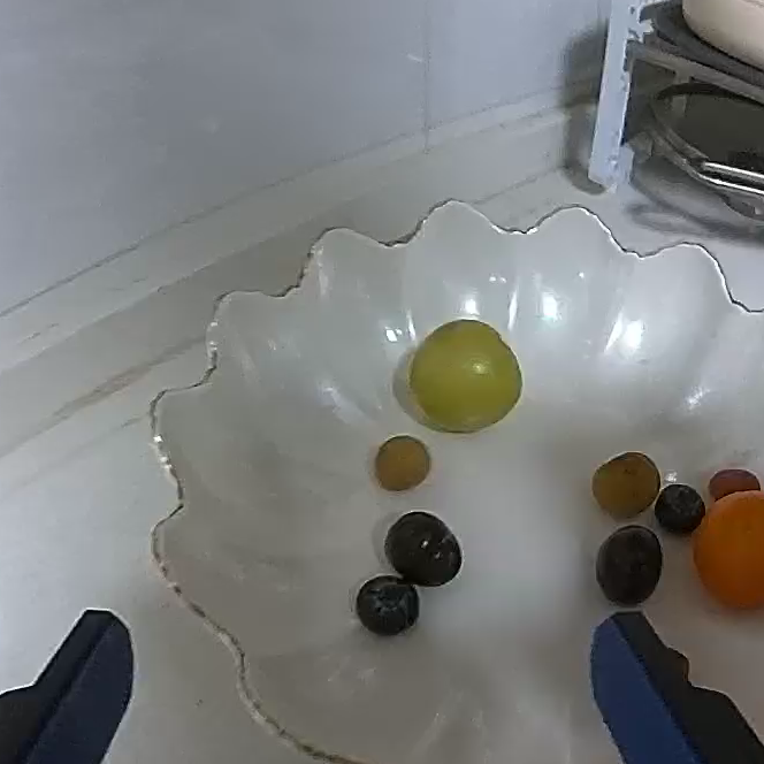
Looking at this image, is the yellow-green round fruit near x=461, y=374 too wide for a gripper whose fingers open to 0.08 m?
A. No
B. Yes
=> A. No
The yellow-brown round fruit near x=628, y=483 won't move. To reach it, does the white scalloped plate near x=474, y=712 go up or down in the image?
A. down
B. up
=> B. up
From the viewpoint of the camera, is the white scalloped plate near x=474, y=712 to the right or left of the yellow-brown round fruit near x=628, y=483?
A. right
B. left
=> B. left
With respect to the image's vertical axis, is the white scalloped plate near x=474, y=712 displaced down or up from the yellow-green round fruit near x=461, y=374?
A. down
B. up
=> A. down
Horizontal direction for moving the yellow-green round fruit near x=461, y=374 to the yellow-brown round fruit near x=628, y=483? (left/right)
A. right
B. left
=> A. right
